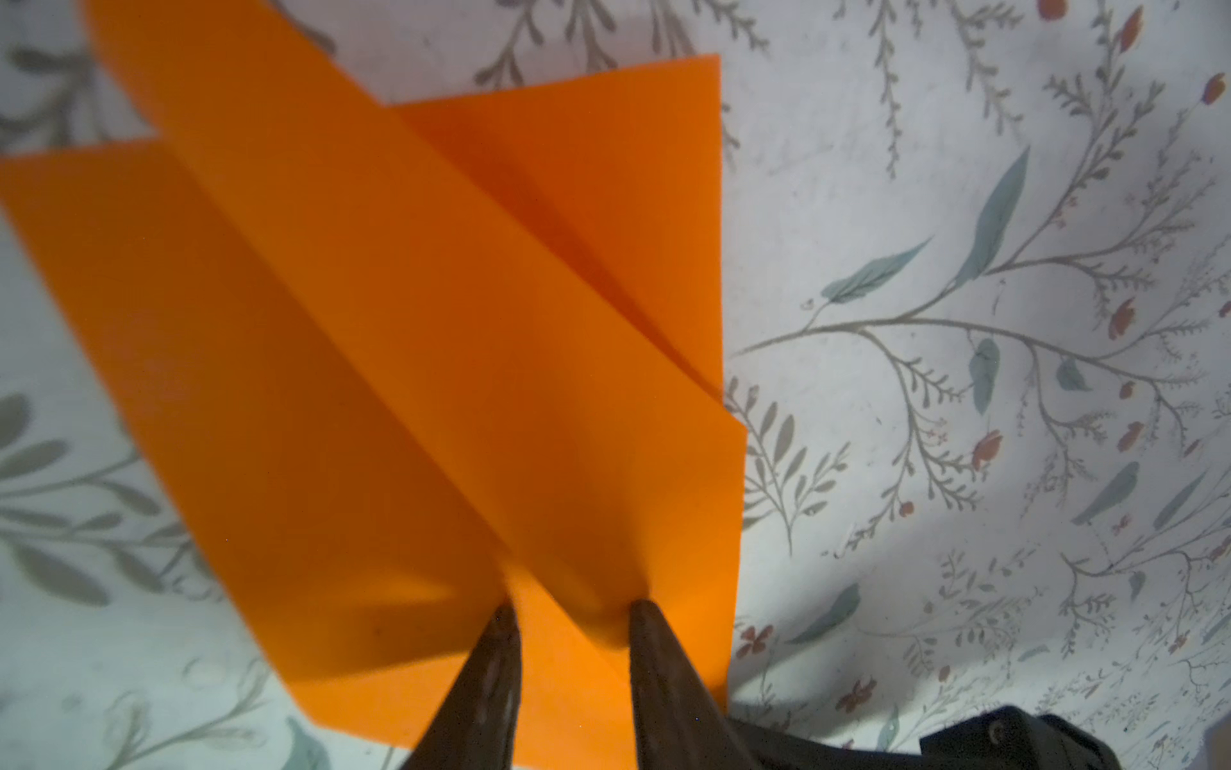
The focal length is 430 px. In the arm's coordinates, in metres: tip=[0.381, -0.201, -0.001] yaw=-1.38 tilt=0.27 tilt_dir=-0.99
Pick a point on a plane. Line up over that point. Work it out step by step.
Plane: at (400, 334)
Where the gripper would land: (571, 616)
Offset right in the picture ≈ -0.028 m
Offset up in the picture ≈ 0.062 m
Picture right, in the arm's axes = (cos(yaw), sin(yaw)) = (cos(-1.38), sin(-1.38)) = (0.190, -0.982)
Picture up, in the arm's axes = (-sin(yaw), cos(yaw)) = (0.982, 0.190)
Move = offset right × picture right + offset up × picture up = -0.028 × (0.190, -0.982) + 0.062 × (0.982, 0.190) = (0.056, 0.039) m
New position = tip + move = (0.381, -0.201) + (0.056, 0.039) = (0.437, -0.162) m
Length of the move = √(0.056² + 0.039²) = 0.068 m
Lined up already (within 0.02 m)? 0.068 ≥ 0.02, so no
